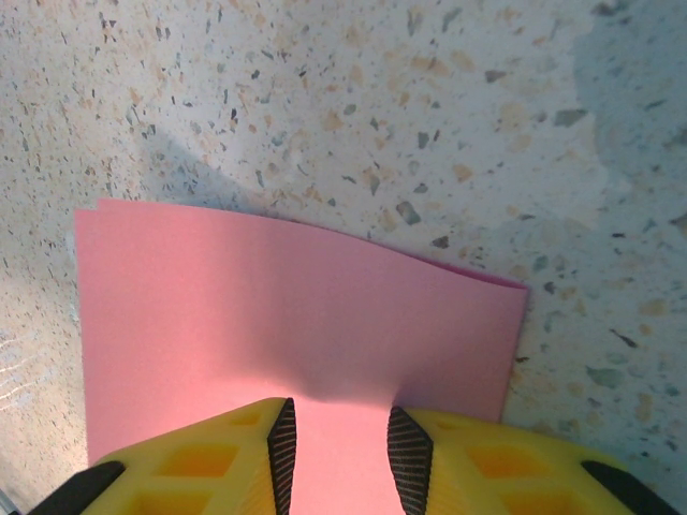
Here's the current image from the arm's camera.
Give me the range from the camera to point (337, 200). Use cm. about 8.2 centimetres
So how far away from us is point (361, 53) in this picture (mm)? about 69 millimetres
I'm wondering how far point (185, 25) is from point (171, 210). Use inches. about 1.7 inches
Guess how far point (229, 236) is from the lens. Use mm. about 98 millimetres
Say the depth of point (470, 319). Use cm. about 7.3 centimetres
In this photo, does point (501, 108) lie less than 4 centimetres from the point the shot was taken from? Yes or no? no
